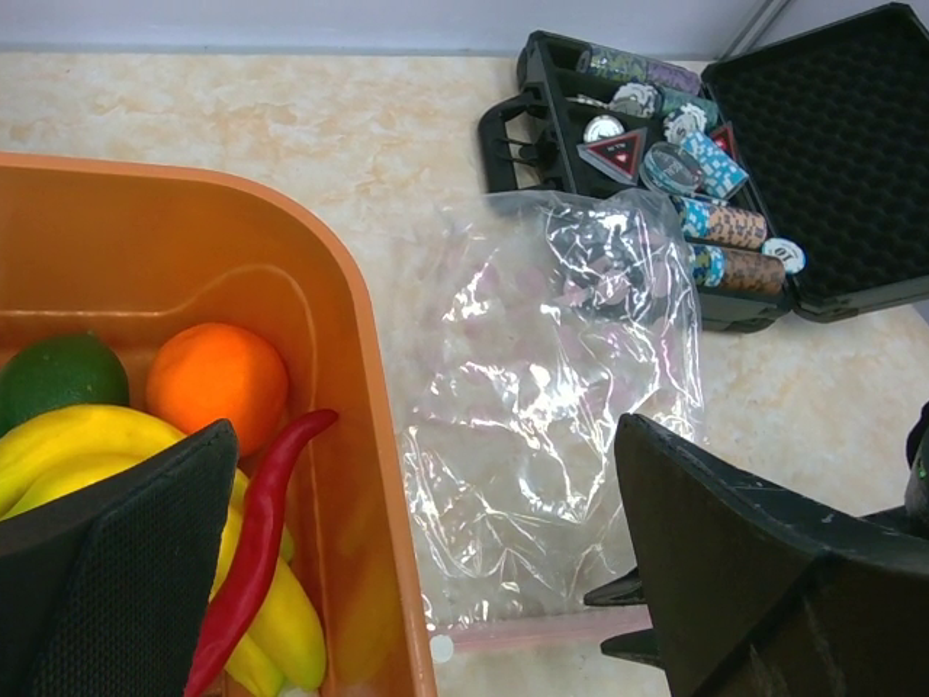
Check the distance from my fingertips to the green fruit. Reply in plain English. Straight-line range from the fingertips to the green fruit: 0.239 meters.
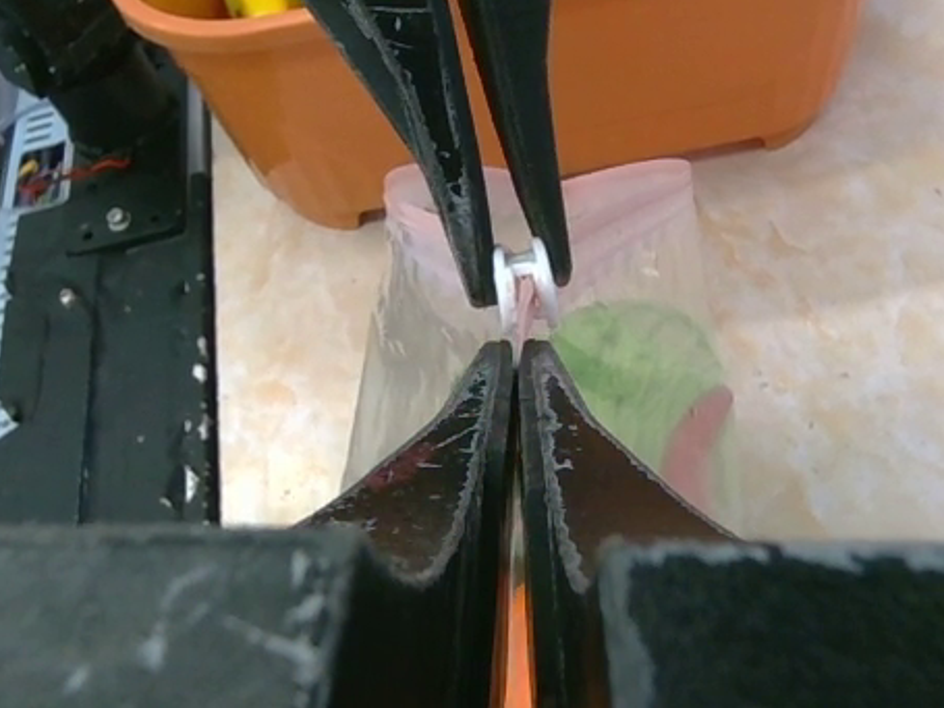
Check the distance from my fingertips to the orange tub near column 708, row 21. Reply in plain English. Straight-line range from the fingertips to the orange tub: 0.298 meters.
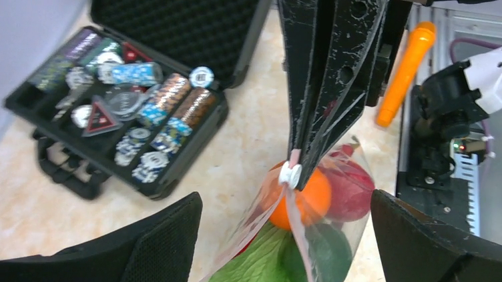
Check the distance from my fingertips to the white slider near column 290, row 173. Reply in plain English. Straight-line range from the fingertips to the white slider near column 290, row 173: 0.026 meters.
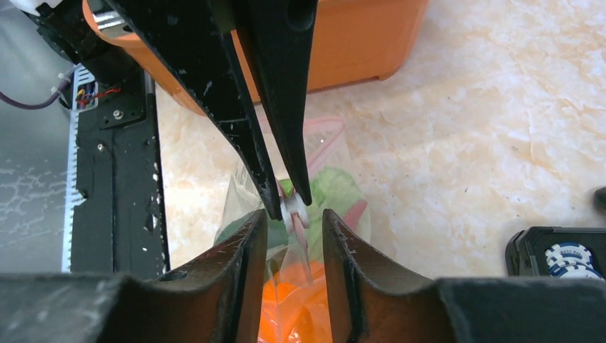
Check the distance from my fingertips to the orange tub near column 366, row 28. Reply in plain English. Straight-line range from the fingertips to the orange tub near column 366, row 28: 0.255 meters.
